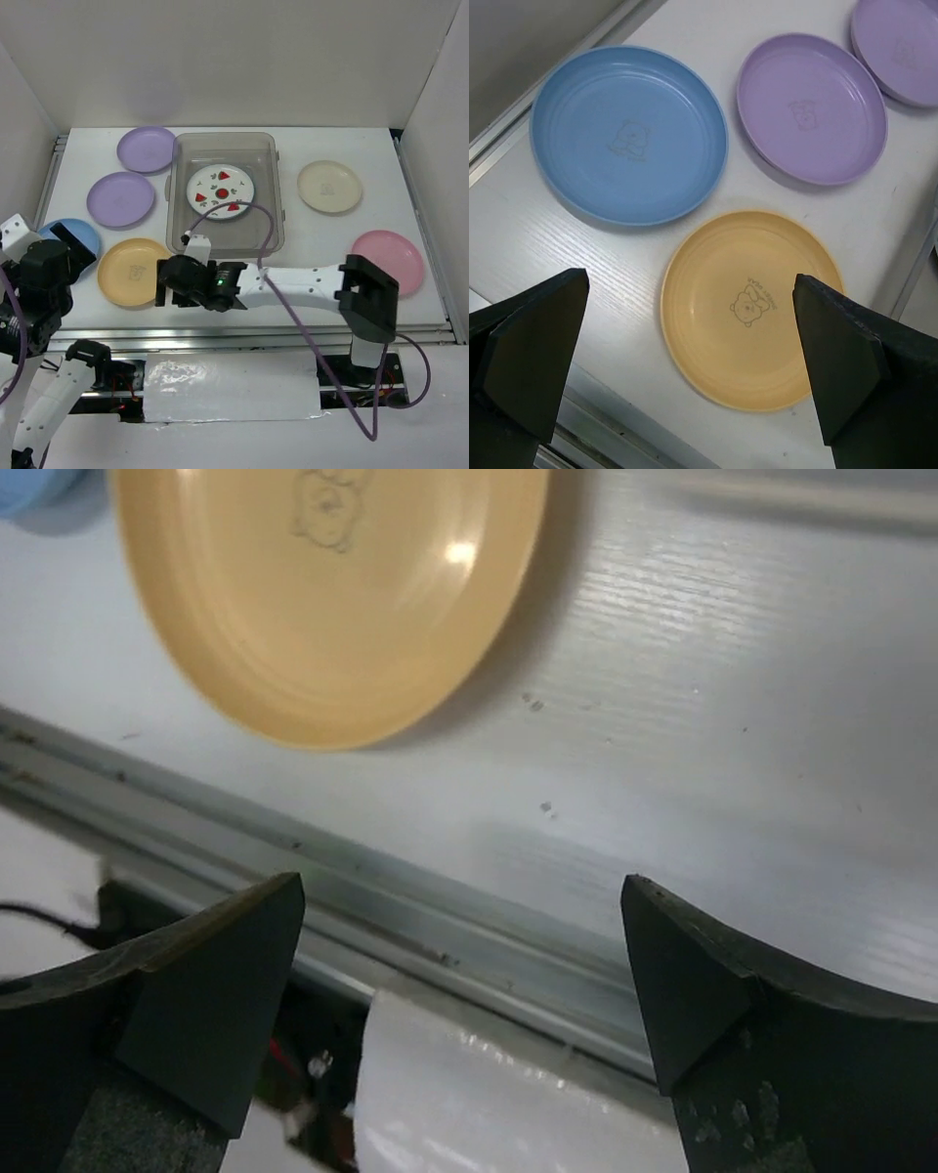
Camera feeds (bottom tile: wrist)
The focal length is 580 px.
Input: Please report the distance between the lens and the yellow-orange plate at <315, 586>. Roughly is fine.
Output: roughly 25 cm
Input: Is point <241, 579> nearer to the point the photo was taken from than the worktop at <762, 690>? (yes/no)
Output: no
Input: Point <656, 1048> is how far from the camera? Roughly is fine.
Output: roughly 12 cm
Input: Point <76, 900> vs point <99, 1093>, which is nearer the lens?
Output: point <99, 1093>
